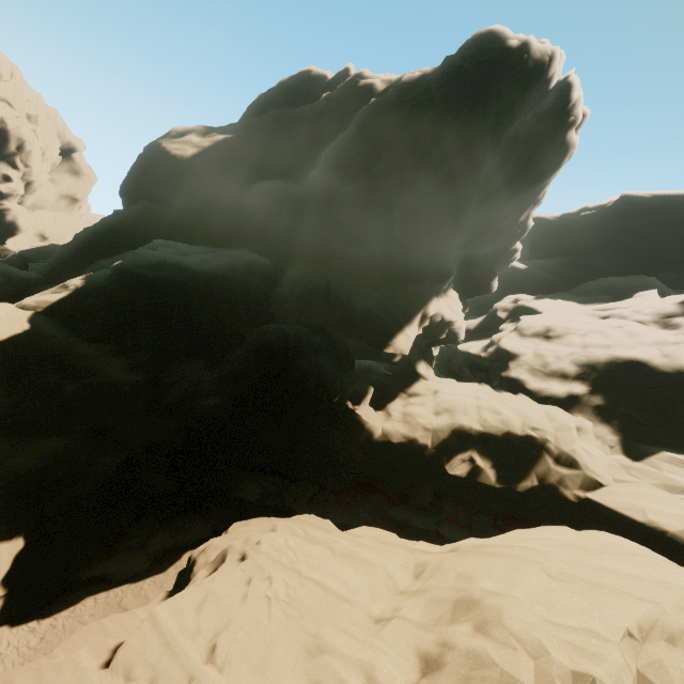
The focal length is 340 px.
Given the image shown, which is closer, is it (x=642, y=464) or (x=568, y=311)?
(x=642, y=464)

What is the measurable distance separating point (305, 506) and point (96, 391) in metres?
12.6

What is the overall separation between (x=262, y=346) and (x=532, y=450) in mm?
16632

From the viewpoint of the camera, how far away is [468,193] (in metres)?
25.0

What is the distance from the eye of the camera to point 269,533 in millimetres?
9242

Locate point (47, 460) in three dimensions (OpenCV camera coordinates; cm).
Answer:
(-1194, 479, 1387)

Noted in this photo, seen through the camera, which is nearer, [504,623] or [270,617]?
[504,623]

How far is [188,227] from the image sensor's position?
33.7 meters

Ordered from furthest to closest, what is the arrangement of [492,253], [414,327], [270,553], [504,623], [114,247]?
[492,253] → [114,247] → [414,327] → [270,553] → [504,623]

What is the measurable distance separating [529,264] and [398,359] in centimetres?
3468

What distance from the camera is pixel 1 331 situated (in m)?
14.9

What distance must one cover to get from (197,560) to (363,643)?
7.25m

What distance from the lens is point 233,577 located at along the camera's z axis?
308 inches

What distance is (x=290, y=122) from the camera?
3559 cm

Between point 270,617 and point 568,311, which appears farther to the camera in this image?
point 568,311

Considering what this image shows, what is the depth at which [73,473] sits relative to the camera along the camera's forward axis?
14.3m

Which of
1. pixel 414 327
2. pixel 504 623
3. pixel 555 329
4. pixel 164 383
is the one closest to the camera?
pixel 504 623

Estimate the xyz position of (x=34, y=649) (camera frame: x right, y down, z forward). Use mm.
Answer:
(-10458, 10458, 11641)

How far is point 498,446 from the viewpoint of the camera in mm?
20500

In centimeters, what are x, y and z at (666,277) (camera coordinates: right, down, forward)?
(3989, -795, 4206)

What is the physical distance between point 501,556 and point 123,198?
44.8 meters

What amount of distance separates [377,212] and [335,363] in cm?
1260

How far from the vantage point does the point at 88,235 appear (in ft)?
100
